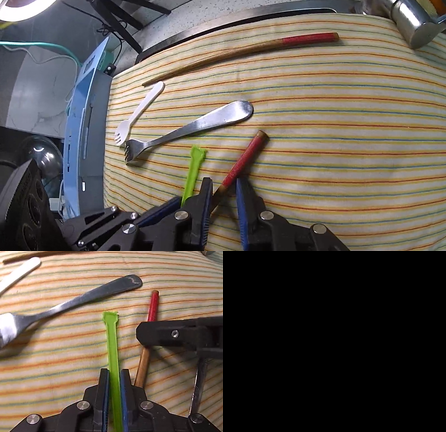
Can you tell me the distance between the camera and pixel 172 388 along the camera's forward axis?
0.134 metres

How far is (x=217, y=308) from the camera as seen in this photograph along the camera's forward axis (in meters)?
0.181

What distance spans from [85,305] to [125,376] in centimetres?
7.1

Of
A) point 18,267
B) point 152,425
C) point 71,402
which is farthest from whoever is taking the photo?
point 18,267

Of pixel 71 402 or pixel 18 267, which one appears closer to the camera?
pixel 71 402

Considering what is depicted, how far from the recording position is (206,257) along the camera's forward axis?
21.9 cm

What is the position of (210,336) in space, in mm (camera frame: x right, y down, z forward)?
(54, -2, 76)

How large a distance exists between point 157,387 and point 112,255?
0.480 ft

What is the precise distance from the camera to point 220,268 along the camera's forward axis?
217mm

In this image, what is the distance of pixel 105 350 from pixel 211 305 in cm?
15.2

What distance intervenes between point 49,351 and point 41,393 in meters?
0.033

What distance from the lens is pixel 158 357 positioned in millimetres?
140

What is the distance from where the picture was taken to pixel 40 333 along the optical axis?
12.3 centimetres

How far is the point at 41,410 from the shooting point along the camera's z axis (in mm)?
106

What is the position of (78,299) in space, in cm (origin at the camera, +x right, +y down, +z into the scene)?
(-2.9, -3.6, 13.7)

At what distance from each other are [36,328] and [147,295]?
11.1cm

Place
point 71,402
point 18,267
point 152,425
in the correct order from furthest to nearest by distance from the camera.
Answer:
point 18,267, point 71,402, point 152,425

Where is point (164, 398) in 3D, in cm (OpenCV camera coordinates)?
(4.5, 5.0, 12.9)

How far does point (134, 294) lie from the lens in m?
0.154

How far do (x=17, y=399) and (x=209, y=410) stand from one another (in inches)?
6.81

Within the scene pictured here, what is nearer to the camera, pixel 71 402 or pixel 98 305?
pixel 71 402

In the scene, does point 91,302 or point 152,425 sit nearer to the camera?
point 152,425

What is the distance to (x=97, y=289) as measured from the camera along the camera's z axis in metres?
0.144
